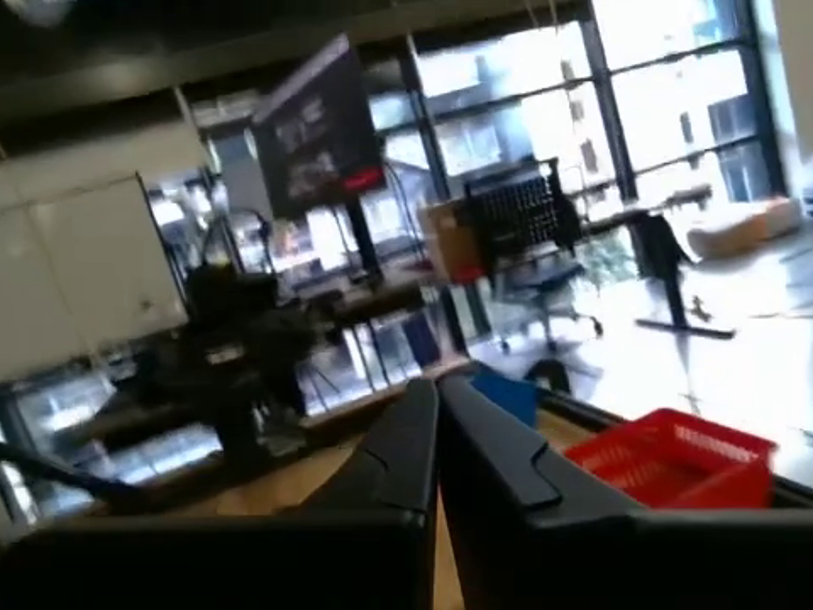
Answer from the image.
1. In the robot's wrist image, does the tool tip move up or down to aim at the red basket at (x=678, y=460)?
down
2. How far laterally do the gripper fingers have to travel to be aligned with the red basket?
right: 230 millimeters
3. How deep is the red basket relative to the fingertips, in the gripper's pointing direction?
~287 millimeters
